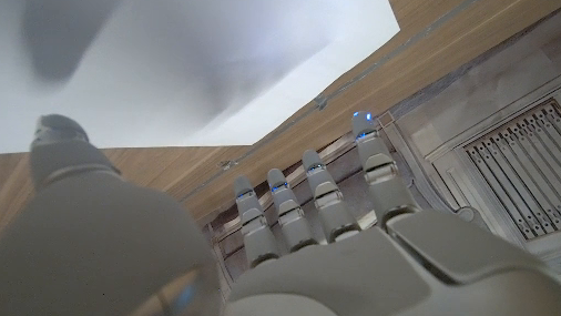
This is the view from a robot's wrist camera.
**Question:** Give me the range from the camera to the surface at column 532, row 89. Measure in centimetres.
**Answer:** 45.6 centimetres.

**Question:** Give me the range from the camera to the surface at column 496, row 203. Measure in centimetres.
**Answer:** 46.5 centimetres.

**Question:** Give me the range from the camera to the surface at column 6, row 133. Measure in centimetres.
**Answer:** 13.9 centimetres.

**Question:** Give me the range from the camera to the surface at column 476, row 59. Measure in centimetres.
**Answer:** 48.7 centimetres.

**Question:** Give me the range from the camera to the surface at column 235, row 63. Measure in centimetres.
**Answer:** 18.1 centimetres.

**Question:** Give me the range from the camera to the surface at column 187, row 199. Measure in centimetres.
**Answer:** 45.4 centimetres.

